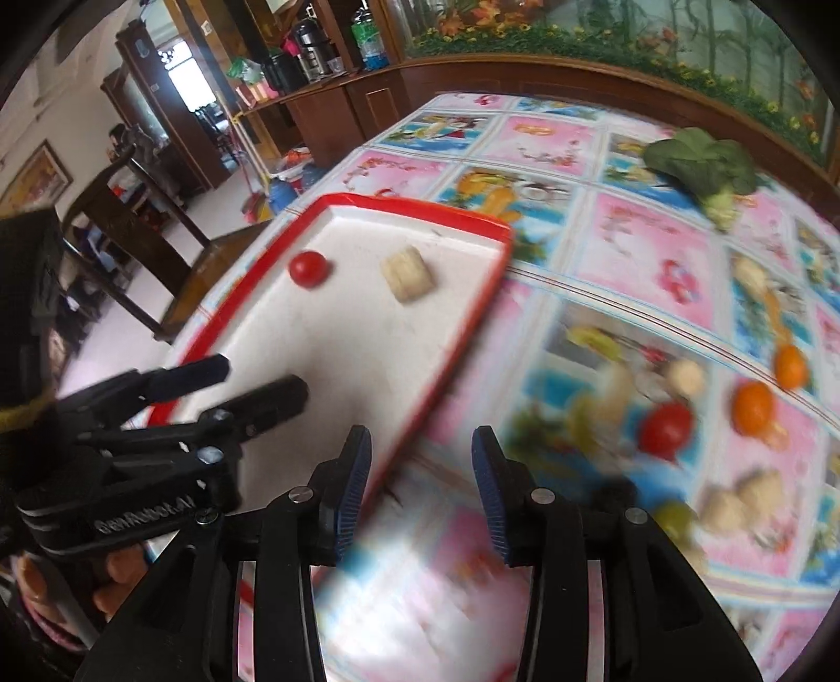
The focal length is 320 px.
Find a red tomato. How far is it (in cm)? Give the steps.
Pixel: (308, 268)
Edges: (294, 283), (323, 255)
Size in pixels = √((323 − 294)² + (283 − 255)²) = 40 px
True size ≈ 3.2 cm
Distance from the camera = focal length × true size ÷ size in pixels = 320 × 3.2 ÷ 40 = 25.6 cm
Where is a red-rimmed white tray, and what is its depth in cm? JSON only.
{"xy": [420, 208], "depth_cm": 23.9}
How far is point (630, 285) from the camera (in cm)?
19.1
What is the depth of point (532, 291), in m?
0.208
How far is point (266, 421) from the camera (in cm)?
10.8
